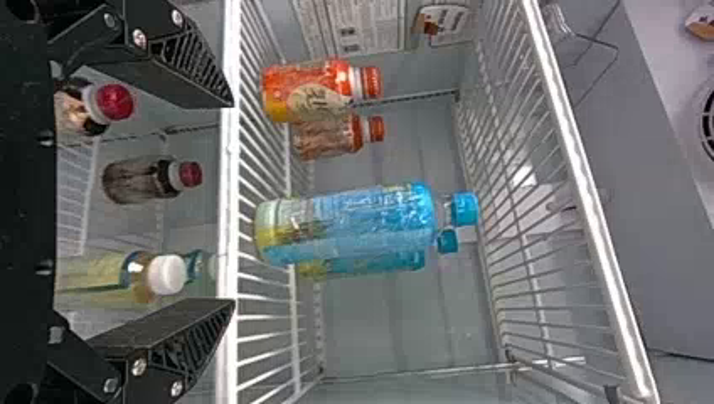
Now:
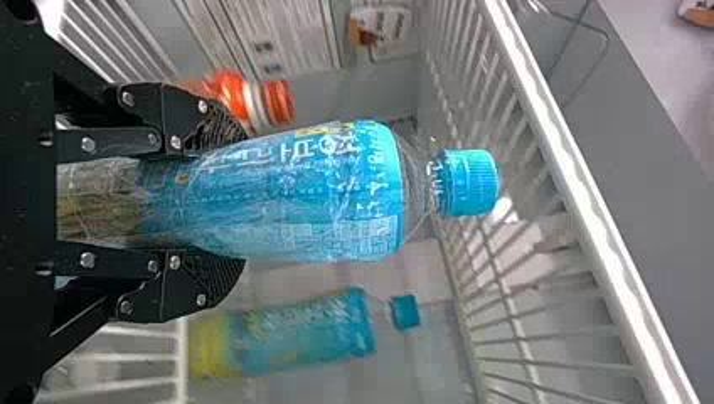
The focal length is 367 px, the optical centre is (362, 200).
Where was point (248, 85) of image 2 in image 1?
[352, 70]
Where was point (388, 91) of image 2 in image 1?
[438, 69]
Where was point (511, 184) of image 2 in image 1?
[532, 154]
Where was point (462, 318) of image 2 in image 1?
[483, 256]
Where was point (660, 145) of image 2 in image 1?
[655, 130]
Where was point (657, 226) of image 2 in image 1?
[645, 193]
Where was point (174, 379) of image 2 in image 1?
[288, 271]
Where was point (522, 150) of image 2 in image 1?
[545, 131]
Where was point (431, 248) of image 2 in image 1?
hidden
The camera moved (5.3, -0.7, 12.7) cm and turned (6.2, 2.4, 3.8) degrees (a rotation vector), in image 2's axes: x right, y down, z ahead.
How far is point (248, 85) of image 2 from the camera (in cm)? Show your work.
In image 1: (352, 70)
Lens distortion: small
With the camera's turn undone = (352, 70) rotated by (-6.2, -2.4, -3.8) degrees = (330, 114)
Shift in x = 330 - 248 = 82 px
Pixels from centre = 330 - 362 = -32 px
Depth = (focal length · move right - pixels from centre · move ahead) / shift = (367 · 5.3 - (-32) · 12.7) / 82 = (1945.1 - (-406.4)) / 82 = 2351.5 / 82 = 28.7 cm
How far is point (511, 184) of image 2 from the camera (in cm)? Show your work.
In image 1: (532, 154)
Lens distortion: small
With the camera's turn undone = (532, 154) rotated by (-6.2, -2.4, -3.8) degrees = (510, 184)
Shift in x = 510 - 511 = -1 px, too small to triangulate
Depth ≈ 26.0 cm
